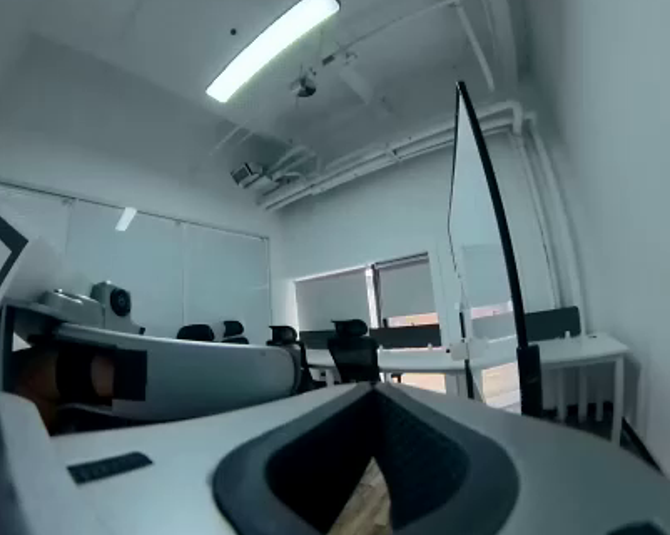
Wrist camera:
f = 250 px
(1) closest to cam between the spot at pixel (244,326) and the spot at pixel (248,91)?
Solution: the spot at pixel (248,91)
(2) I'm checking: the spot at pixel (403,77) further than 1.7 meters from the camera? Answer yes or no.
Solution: yes
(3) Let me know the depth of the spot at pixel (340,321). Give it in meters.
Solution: around 2.10 meters
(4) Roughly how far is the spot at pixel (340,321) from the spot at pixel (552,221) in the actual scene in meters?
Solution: around 2.11 meters
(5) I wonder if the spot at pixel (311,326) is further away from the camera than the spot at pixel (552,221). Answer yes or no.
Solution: yes
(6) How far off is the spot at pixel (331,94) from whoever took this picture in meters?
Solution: around 2.57 meters
